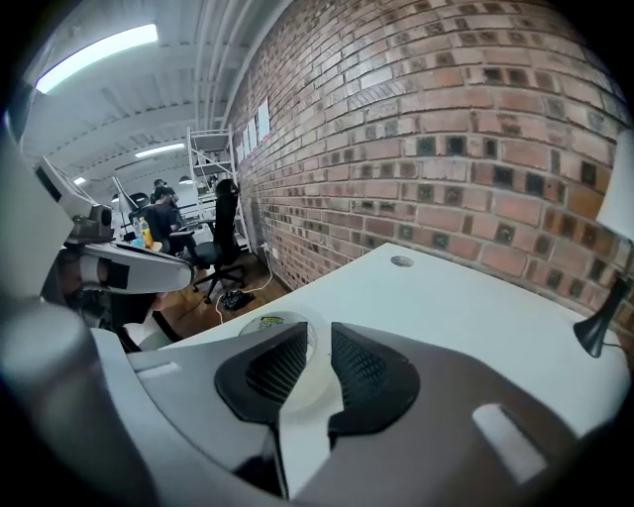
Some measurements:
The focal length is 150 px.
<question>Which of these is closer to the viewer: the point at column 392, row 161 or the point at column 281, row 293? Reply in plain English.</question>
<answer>Closer: the point at column 392, row 161</answer>
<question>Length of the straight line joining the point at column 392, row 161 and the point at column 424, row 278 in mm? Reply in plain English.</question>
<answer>Close to 321 mm.</answer>
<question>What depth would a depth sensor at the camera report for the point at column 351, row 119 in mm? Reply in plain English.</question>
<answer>The camera is 400 mm from the point at column 351, row 119.</answer>
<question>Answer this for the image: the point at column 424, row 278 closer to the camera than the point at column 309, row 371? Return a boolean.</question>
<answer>False</answer>
